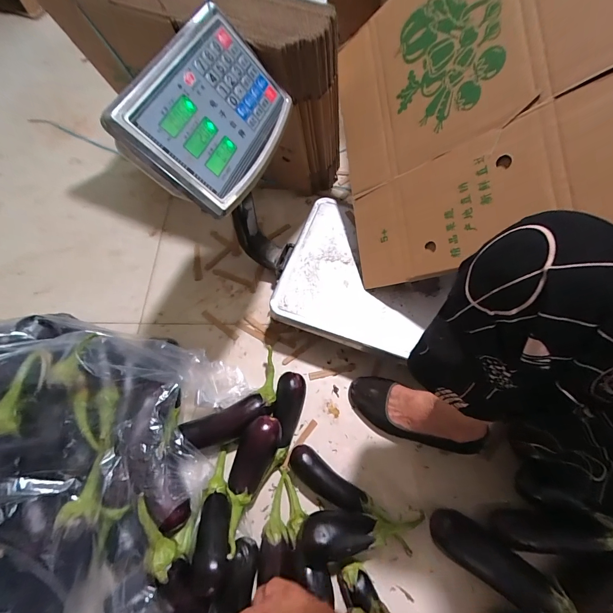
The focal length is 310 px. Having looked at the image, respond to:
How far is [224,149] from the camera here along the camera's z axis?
40.2 centimetres

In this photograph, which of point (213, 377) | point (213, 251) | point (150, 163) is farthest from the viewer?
point (213, 251)

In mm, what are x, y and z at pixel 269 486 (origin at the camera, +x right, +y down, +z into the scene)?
(-64, 307, 534)

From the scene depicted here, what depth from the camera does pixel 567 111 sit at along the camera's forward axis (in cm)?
36.2

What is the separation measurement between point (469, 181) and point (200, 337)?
54.2 cm

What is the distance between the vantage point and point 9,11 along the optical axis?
3.460ft

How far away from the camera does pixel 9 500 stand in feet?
1.218

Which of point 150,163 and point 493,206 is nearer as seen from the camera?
point 150,163

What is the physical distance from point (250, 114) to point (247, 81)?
0.151 ft

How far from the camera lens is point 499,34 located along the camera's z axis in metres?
0.405

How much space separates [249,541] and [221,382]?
0.255 metres

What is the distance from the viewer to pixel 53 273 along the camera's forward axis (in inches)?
27.45

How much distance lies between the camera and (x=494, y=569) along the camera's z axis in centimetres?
45.5

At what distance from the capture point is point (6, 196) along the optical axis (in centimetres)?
79.4

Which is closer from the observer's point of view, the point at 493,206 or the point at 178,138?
the point at 178,138

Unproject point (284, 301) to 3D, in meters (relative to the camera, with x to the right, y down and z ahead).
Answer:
(-0.041, -0.009, 0.575)

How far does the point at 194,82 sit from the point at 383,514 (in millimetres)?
681

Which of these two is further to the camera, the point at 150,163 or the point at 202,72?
the point at 202,72

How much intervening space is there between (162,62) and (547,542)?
82.6 centimetres

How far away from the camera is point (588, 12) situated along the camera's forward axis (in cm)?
33.8

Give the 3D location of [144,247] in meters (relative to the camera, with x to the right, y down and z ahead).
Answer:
(-0.374, -0.136, 0.727)

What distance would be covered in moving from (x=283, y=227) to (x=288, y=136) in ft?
0.707

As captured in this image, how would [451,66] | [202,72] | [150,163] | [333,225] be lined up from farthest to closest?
1. [333,225]
2. [451,66]
3. [202,72]
4. [150,163]
